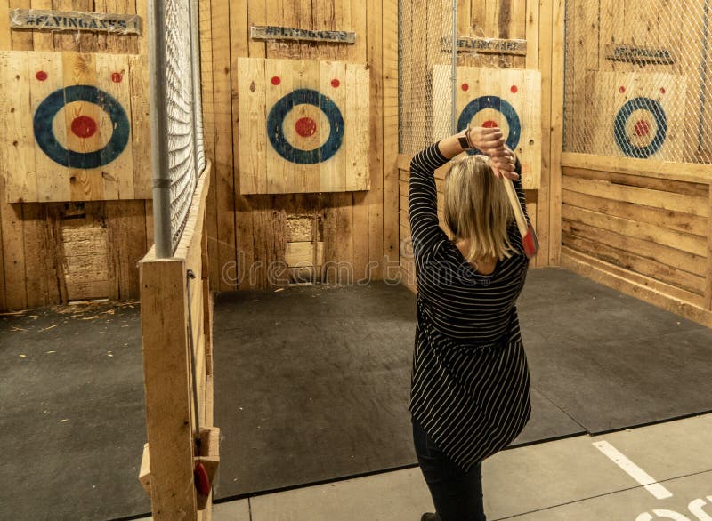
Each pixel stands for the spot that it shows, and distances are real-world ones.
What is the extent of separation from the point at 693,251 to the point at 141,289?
3643 mm

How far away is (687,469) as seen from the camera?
6.53 ft

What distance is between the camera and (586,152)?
480 centimetres

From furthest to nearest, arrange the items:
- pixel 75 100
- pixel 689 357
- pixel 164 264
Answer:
pixel 75 100, pixel 689 357, pixel 164 264

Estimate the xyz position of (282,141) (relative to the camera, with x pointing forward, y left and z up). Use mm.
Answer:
(4359, 532, 861)

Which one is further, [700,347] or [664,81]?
[664,81]

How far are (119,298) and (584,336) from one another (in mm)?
3023

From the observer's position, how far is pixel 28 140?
3812 millimetres

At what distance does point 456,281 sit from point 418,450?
441 millimetres

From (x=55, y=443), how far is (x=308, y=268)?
257 cm

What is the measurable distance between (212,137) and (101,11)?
1.03 metres

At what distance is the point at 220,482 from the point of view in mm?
1964

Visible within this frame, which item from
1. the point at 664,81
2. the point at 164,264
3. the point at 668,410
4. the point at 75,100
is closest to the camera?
the point at 164,264

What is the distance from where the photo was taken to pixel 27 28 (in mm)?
3754

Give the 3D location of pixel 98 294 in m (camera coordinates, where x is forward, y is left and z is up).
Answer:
(4.11, 1.76, -0.23)

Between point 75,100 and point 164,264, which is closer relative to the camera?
point 164,264

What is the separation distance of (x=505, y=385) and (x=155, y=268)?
0.78m

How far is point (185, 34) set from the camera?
7.50 ft

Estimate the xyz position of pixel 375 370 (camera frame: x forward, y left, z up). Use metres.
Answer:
(2.90, -0.09, -0.53)

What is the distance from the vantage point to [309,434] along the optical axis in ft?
7.48

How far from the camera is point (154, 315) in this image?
1.07m

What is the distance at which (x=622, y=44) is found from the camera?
15.6 ft

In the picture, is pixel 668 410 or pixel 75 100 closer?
pixel 668 410
